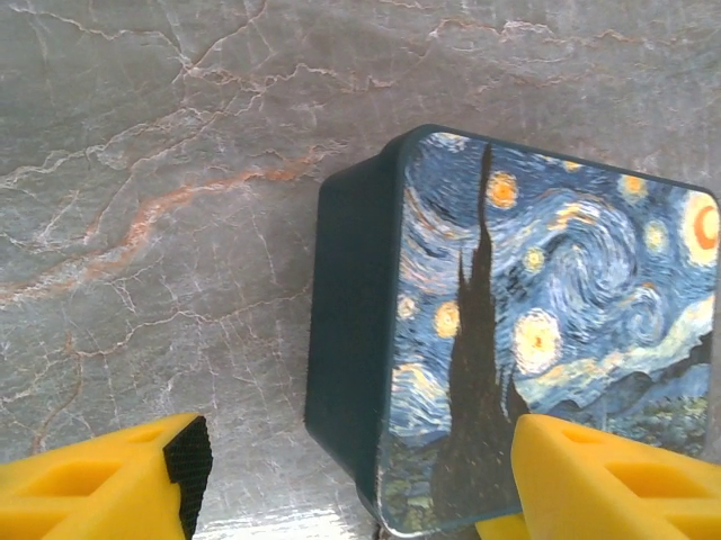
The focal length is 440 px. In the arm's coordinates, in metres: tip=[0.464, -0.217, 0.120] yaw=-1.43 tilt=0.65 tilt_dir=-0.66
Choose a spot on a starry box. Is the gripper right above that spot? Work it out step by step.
Starry box: at (501, 280)
Going straight down, the gripper lands at: (245, 351)
Error right in the image ≈ 0.068 m
Error up in the image ≈ 0.030 m
Image right, in the arm's axes = (cos(yaw), sin(yaw)) = (cos(-1.43), sin(-1.43)) = (0.140, -0.990)
Image up, in the arm's axes = (-sin(yaw), cos(yaw)) = (0.990, 0.140)
Move = error right × image right + error up × image up = 0.068 × (0.140, -0.990) + 0.030 × (0.990, 0.140) = (0.039, -0.063) m
Target = tip + move = (0.464, -0.217) + (0.039, -0.063) = (0.503, -0.280) m
Length of the move = √(0.039² + (-0.063)²) = 0.074 m
Lined up (within 0.02 m)? 0.074 ≥ 0.02, so no
